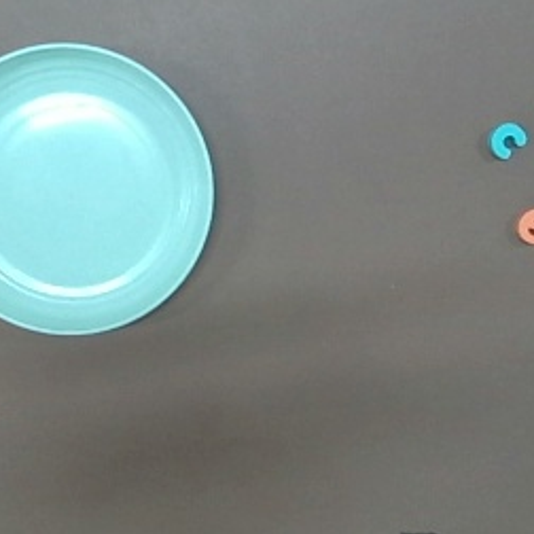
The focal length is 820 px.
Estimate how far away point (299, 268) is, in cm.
58.9
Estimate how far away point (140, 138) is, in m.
0.565
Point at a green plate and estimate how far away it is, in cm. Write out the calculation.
Location: (64, 164)
Endpoints: (66, 45), (66, 333)
Size in pixels = 333 - 45 = 288 px
Real size ≈ 19.5 cm
Distance from the camera = focal length * real size / size in pixels = 820 * 19.5 / 288 = 55.5 cm
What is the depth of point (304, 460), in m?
0.609
